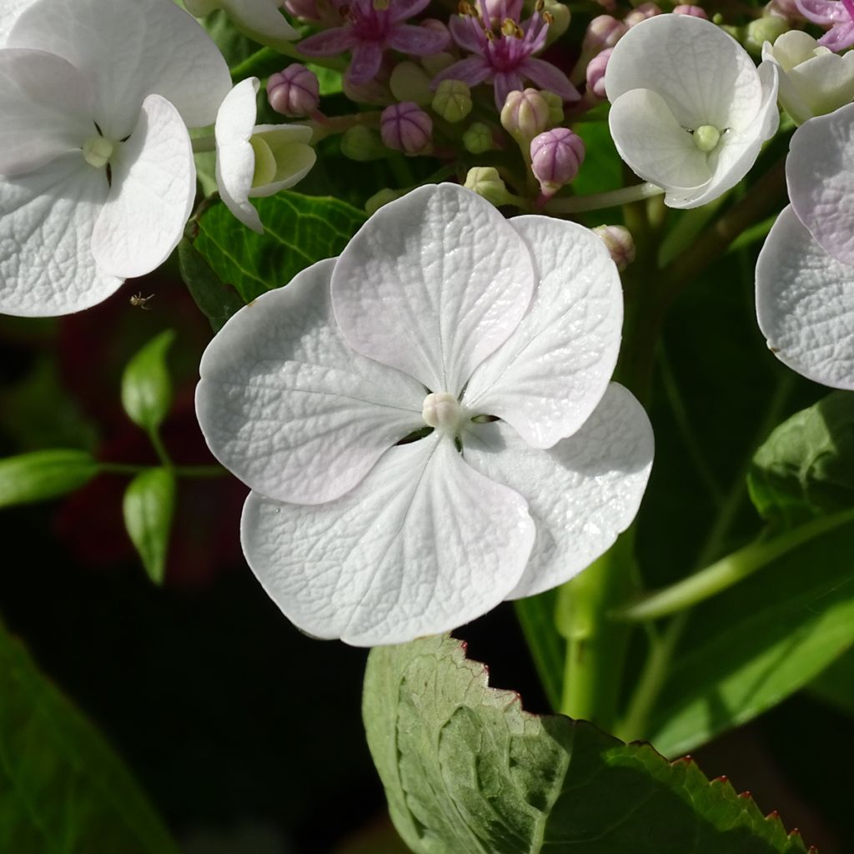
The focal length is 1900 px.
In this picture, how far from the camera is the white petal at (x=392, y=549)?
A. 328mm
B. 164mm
B. 164mm
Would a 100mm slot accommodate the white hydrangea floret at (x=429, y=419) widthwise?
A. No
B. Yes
B. Yes
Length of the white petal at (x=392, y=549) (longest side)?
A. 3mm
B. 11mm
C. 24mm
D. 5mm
C. 24mm
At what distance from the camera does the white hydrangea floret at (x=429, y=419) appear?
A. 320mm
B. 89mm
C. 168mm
C. 168mm
